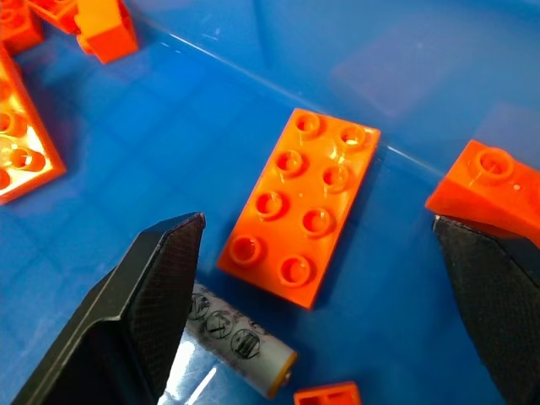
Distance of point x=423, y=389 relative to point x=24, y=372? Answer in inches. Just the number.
4.8
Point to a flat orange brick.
x=303, y=207
